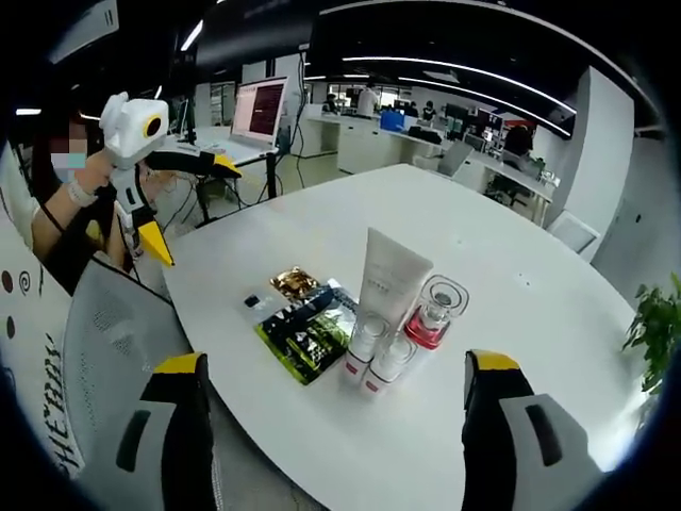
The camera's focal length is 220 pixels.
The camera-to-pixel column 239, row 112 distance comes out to 671 mm.
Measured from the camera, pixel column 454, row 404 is 221 mm away.
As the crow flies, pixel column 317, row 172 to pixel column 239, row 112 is 2375 mm.
